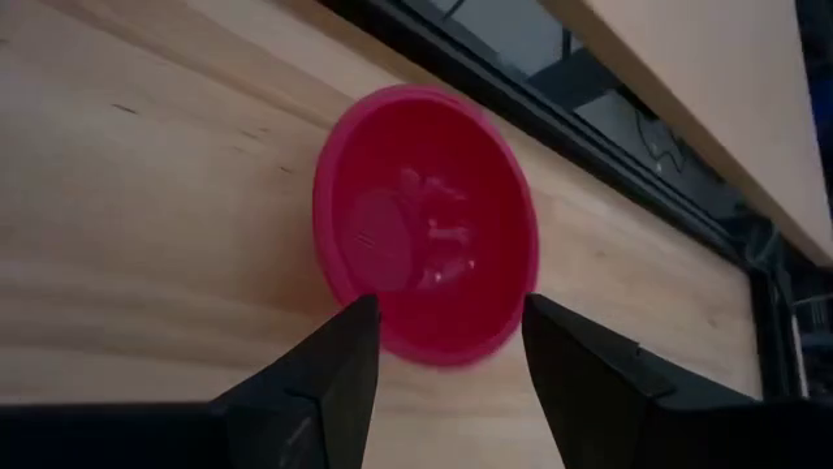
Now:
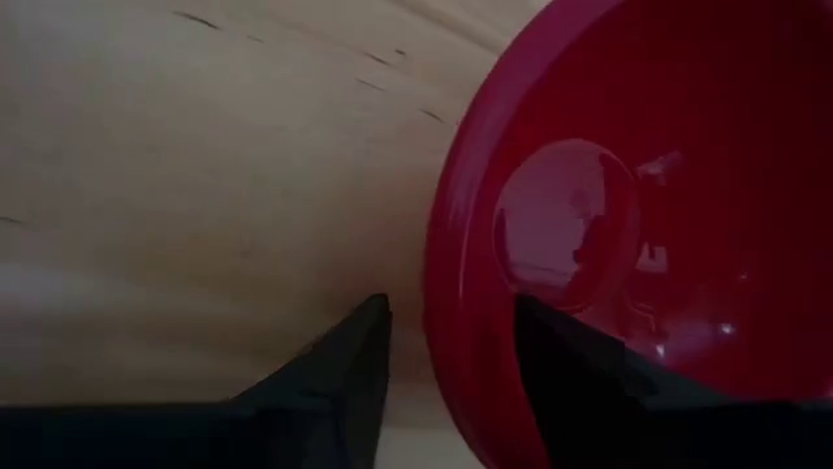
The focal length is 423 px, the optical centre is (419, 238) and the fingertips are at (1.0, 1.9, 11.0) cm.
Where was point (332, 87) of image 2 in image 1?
[216, 152]
